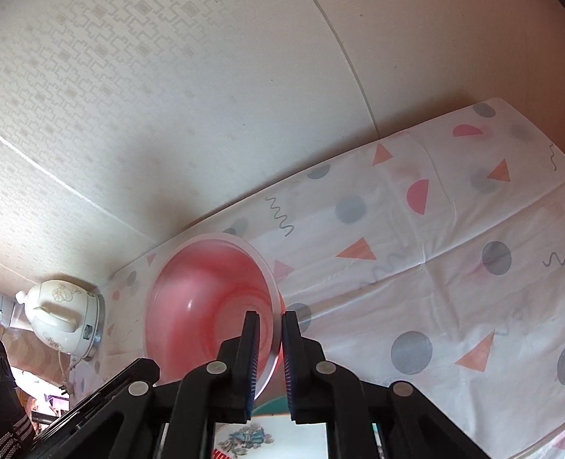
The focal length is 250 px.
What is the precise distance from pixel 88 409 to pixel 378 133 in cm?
40.7

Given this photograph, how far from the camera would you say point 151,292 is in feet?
0.546

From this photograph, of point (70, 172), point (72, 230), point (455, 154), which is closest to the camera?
point (455, 154)

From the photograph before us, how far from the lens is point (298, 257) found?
0.812 ft

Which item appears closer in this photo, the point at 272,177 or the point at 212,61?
the point at 212,61

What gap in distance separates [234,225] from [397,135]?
229 mm

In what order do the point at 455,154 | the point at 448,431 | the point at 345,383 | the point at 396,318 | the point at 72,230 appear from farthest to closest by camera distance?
the point at 72,230, the point at 455,154, the point at 396,318, the point at 345,383, the point at 448,431

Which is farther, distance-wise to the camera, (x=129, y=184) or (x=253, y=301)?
(x=129, y=184)

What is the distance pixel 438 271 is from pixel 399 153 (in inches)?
5.38

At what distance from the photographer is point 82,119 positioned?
211 millimetres

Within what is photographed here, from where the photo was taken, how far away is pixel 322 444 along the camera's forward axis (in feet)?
0.367

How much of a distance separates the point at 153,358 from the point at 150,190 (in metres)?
0.246

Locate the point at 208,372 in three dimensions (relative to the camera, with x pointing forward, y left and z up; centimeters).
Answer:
(7.2, 2.4, -4.7)

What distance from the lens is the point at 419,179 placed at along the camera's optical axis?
0.220 meters

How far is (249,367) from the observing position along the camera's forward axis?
7.7 cm

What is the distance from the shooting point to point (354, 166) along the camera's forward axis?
0.269 meters

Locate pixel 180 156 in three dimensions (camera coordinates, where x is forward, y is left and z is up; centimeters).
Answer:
(29.4, 12.8, 9.4)

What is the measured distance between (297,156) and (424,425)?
32.1 centimetres

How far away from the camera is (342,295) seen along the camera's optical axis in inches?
8.02

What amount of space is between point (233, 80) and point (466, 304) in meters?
0.298

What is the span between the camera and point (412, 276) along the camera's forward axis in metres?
0.181

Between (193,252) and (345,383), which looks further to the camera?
(193,252)

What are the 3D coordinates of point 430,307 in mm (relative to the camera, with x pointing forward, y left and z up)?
(160, -111, -56)
